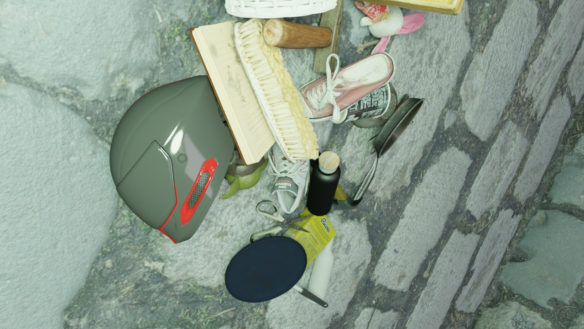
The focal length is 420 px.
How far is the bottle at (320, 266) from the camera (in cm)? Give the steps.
Endpoints: (332, 239), (317, 297)
True span ≈ 16.4 cm
Span in the image = sqrt((332 - 317)^2 + (297 - 239)^2) = 60 px
Distance from the camera = focal length * true span / span in the image = 420 * 16.4 / 60 = 114.8 cm
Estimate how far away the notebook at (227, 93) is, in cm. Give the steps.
Endpoints: (209, 24), (264, 156)
True span ≈ 24.0 cm
Span in the image = sqrt((264 - 209)^2 + (156 - 24)^2) = 143 px
Distance from the camera = focal length * true span / span in the image = 420 * 24.0 / 143 = 70.5 cm
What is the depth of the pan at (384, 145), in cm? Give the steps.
Endpoints: (418, 98), (353, 198)
True span ≈ 31.8 cm
Span in the image = sqrt((418 - 353)^2 + (198 - 98)^2) = 119 px
Distance from the camera = focal length * true span / span in the image = 420 * 31.8 / 119 = 112.2 cm
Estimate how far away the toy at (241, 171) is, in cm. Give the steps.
Endpoints: (237, 149), (220, 199)
True span ≈ 10.1 cm
Span in the image = sqrt((237 - 220)^2 + (199 - 149)^2) = 53 px
Distance from the camera = focal length * true span / span in the image = 420 * 10.1 / 53 = 80.0 cm
